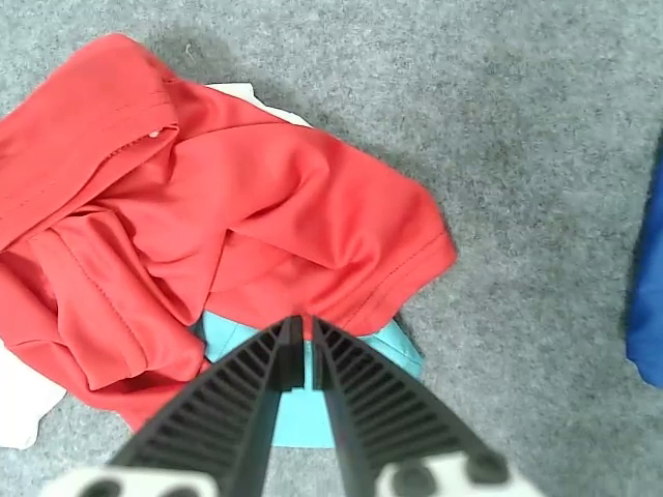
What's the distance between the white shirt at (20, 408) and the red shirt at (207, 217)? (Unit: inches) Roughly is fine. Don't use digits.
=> Eight inches.
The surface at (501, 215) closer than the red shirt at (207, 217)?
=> No.
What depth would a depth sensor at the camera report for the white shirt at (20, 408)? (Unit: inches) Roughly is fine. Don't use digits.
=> Twelve inches.
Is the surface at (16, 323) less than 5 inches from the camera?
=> No.
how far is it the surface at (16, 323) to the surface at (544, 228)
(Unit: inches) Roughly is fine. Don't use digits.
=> Eleven inches.
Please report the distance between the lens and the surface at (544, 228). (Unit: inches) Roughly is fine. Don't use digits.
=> Eleven inches.
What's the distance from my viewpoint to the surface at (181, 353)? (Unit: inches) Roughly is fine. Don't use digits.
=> Nine inches.
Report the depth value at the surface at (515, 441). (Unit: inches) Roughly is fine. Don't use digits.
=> Eleven inches.
